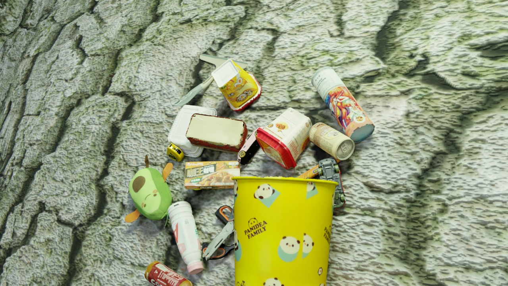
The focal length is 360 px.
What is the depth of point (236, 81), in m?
1.047
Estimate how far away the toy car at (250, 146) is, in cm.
102.4
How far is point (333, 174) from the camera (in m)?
0.848
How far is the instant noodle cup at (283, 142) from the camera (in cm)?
95.4
